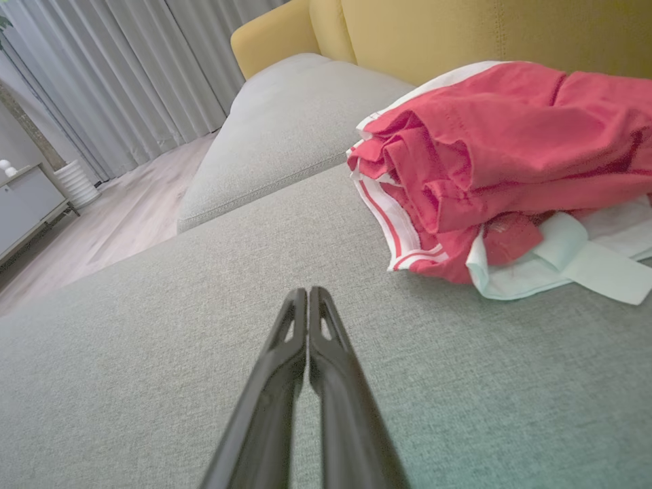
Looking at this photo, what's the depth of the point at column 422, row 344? Maybe 6.5 in.
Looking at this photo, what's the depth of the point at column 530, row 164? Maybe 5.9 in.
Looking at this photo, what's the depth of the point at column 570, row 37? Maybe 18.8 in.
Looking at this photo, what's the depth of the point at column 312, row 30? Maybe 94.3 in.
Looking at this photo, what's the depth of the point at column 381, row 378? Maybe 6.2 in.
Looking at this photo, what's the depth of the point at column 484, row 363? Maybe 5.9 in.
